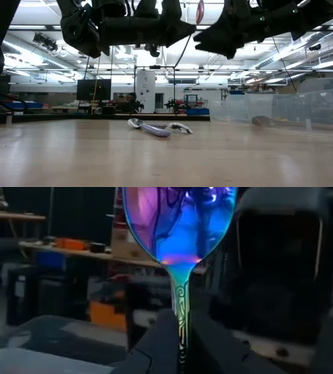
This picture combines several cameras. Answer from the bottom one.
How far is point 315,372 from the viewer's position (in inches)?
5.43

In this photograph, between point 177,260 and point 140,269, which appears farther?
point 140,269

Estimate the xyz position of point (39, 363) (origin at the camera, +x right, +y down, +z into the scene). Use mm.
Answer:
(-162, 106, 395)

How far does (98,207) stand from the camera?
14.066ft

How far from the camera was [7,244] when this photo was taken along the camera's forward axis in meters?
3.531

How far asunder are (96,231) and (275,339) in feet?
14.222

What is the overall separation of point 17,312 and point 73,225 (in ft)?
6.153

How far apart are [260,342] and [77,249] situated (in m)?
2.851

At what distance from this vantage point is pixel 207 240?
0.103m

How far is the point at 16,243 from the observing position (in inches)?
141.57

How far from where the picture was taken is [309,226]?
158mm

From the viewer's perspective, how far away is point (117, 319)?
8.020ft

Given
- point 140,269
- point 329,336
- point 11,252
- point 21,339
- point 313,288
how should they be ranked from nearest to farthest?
point 329,336, point 313,288, point 21,339, point 140,269, point 11,252

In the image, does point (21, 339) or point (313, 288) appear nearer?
point (313, 288)

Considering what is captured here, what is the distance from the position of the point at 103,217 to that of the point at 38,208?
1.037m

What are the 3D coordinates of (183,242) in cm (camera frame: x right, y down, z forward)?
(0.6, -1.3, 10.3)

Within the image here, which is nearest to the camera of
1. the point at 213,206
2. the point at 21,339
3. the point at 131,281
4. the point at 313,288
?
the point at 213,206

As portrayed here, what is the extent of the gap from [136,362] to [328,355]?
10.8 cm

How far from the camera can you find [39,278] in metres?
2.733

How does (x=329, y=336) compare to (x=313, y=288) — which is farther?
(x=313, y=288)

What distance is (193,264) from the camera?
0.103m

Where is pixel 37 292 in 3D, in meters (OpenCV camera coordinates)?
(-1.143, 0.106, 2.725)

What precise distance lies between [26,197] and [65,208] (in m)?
0.682
